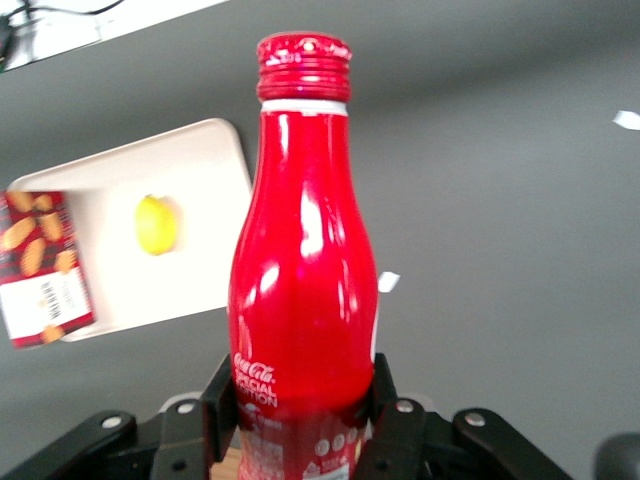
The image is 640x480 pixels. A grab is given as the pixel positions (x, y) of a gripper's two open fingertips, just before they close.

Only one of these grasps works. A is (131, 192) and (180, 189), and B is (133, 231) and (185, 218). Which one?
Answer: B

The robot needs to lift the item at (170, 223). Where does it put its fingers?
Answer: [[130, 223], [186, 220]]

